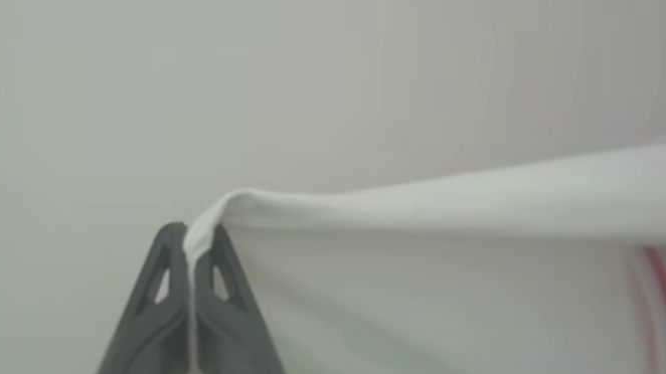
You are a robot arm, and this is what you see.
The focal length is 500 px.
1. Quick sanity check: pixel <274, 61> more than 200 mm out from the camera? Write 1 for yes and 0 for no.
1
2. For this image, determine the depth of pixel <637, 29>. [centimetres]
39.4 cm
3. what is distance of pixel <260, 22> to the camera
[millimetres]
344 mm
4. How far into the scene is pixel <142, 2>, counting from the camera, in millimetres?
305 mm
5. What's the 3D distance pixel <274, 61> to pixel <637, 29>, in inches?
9.9 in
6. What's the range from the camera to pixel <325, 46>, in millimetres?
362 mm
